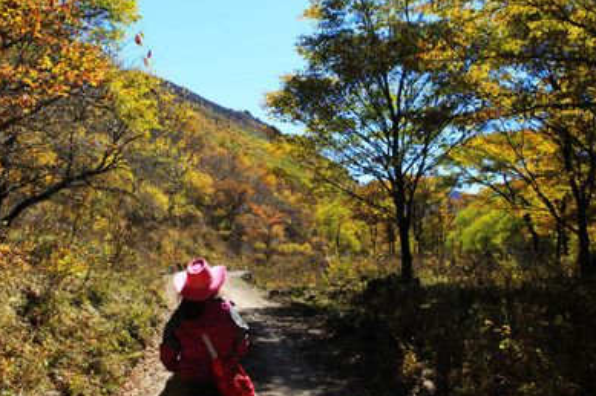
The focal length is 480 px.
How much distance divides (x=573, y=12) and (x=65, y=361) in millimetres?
12381

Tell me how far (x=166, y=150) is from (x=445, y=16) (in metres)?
9.53

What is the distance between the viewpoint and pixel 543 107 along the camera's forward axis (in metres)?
8.99

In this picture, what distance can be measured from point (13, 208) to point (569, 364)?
1428cm

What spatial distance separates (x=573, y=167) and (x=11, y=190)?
1532 cm

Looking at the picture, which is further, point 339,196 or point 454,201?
point 454,201

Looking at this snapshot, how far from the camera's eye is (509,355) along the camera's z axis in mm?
7500

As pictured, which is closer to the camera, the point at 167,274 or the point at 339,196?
the point at 339,196

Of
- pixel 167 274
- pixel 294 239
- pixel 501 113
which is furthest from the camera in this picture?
pixel 294 239

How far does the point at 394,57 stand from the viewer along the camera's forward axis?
47.8 feet

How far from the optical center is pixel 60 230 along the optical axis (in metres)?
15.6

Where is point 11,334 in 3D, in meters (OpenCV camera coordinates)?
(-5.03, 2.39, 8.32)

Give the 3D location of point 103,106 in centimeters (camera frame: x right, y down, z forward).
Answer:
(-510, -241, 1209)

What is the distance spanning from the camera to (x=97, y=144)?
13126 mm

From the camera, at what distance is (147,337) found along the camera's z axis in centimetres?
1297

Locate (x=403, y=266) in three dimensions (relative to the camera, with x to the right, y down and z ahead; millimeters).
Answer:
(3401, 2198, 16281)

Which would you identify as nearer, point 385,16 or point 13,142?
point 13,142

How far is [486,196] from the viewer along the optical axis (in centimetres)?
2114

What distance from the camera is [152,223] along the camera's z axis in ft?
99.7

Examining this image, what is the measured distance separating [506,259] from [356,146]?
6656 mm

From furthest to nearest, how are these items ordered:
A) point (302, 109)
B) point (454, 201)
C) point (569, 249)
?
1. point (454, 201)
2. point (569, 249)
3. point (302, 109)

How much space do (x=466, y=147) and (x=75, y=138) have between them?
40.0ft

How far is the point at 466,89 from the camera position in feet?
37.4
